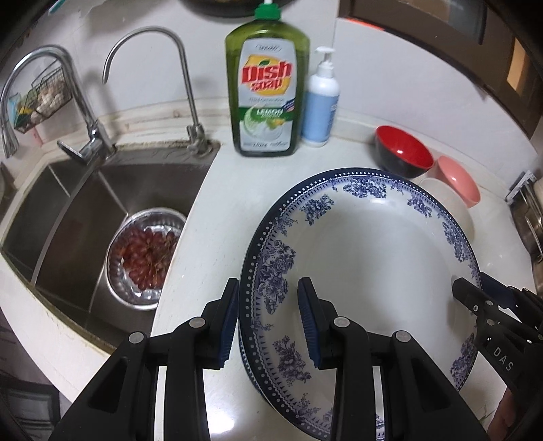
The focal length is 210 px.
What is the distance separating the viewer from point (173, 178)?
1.233 feet

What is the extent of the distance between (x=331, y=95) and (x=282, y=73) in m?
0.095

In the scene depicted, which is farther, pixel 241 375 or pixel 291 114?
pixel 291 114

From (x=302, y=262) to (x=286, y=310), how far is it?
0.031 metres

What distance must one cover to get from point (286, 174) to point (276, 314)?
240mm

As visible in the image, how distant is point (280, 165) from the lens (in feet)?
1.042

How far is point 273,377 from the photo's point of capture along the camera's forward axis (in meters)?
0.084

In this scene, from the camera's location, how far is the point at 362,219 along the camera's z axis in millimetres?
145

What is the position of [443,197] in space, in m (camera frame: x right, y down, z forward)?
(0.292, -0.056, 0.255)

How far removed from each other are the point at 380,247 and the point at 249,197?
0.188 m

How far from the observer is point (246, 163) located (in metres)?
0.318

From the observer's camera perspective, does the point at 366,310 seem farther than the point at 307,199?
No

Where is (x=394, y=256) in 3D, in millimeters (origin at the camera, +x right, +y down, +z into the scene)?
(93, 19, 134)

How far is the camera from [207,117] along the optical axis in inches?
14.45

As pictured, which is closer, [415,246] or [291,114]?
[415,246]

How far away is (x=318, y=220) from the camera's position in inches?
5.40

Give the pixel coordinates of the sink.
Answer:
[85, 217]

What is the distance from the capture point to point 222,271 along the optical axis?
0.730 feet
